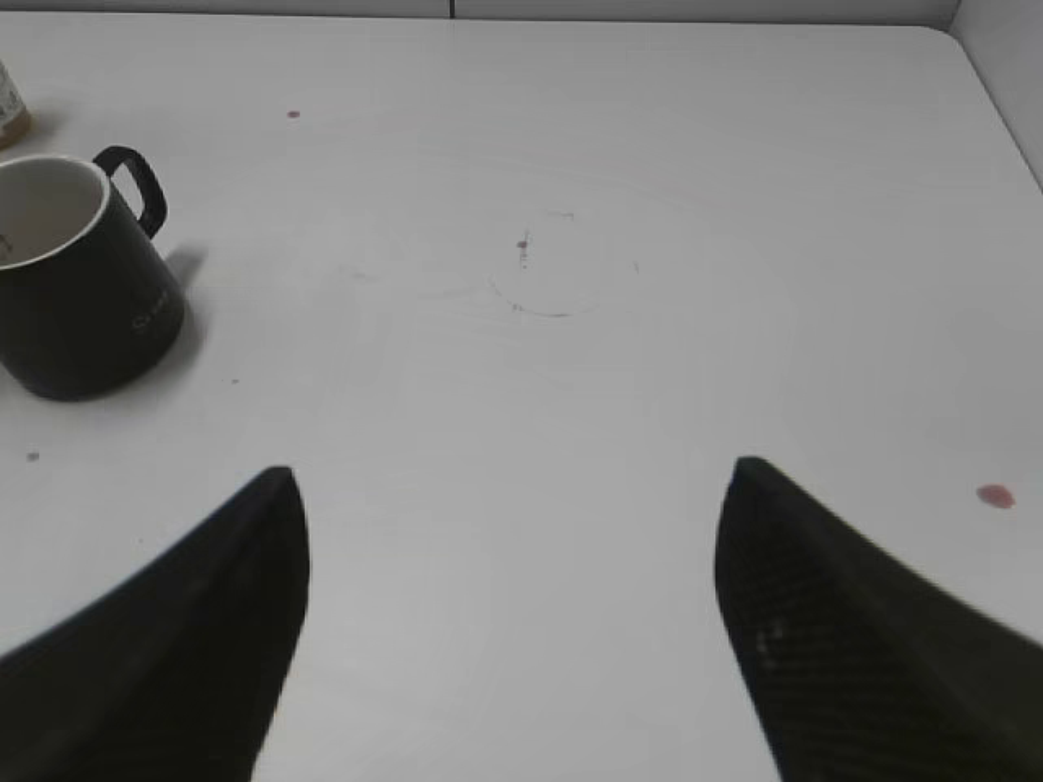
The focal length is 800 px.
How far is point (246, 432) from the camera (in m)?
0.390
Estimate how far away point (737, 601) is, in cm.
11.4
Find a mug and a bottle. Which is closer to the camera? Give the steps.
Mug: at (92, 302), depth: about 36.1 cm
Bottle: at (17, 121), depth: about 53.4 cm
Compare the depths: 36.1 < 53.4
Closer to the camera: mug
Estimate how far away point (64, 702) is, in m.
0.065
